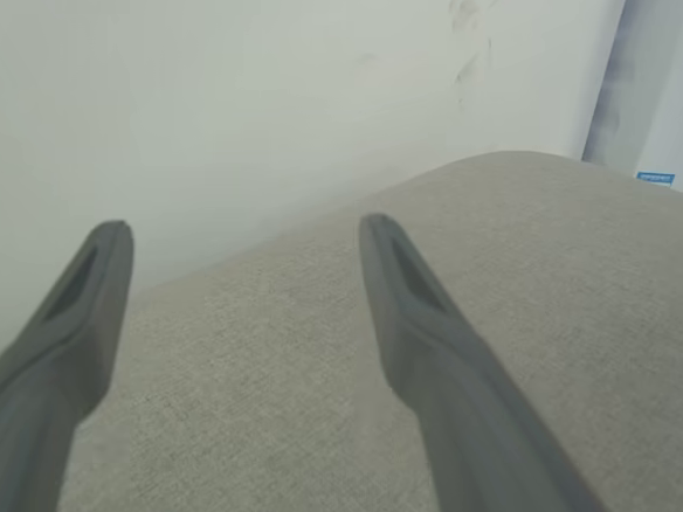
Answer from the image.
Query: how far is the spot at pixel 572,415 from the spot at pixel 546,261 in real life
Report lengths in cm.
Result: ~13.9 cm.
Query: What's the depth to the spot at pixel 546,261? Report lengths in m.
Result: ~0.390 m.
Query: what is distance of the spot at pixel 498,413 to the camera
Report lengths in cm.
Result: ~7.5 cm.
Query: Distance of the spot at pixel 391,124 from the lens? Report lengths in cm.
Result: ~69.2 cm.
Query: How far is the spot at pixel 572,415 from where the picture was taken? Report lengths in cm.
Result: ~27.3 cm.
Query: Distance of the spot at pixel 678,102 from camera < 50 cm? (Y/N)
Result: N.
